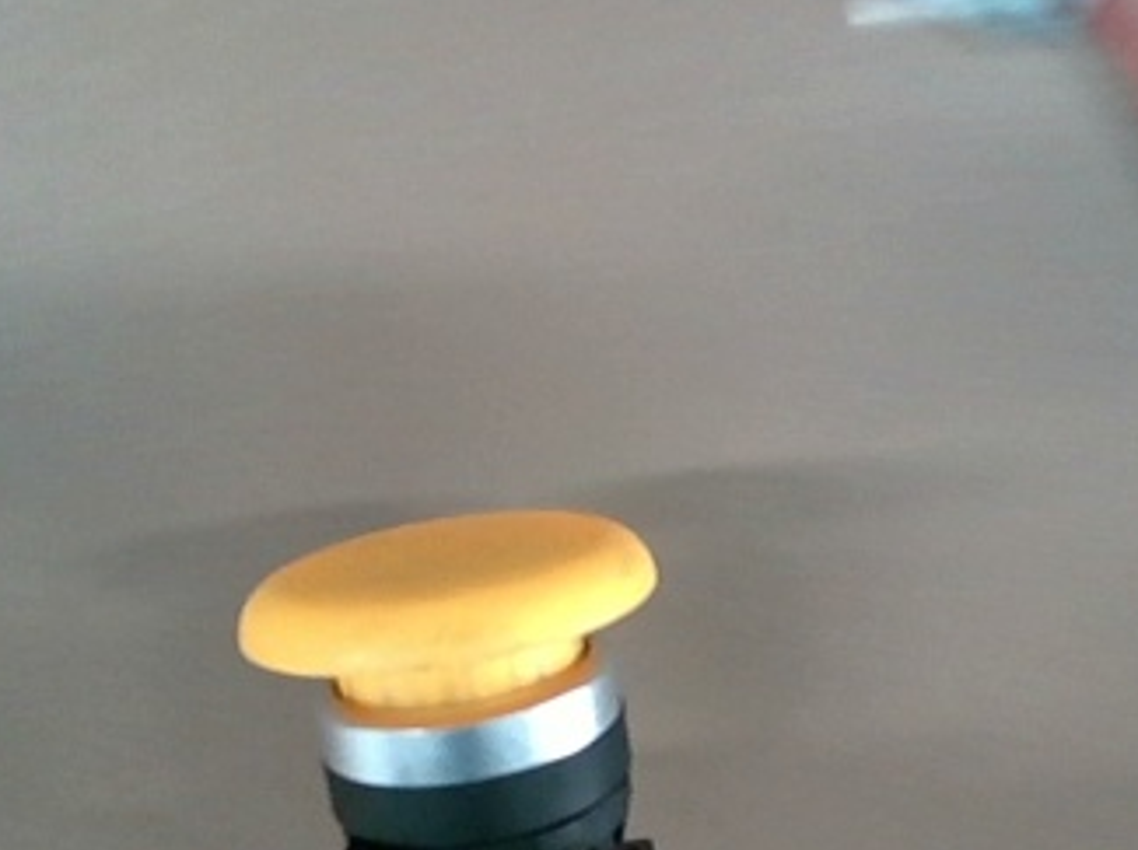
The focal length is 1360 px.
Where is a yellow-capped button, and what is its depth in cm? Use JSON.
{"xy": [456, 610], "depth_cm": 11.6}
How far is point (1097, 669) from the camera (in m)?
0.182
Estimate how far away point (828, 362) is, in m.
0.169
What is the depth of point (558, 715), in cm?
11.9
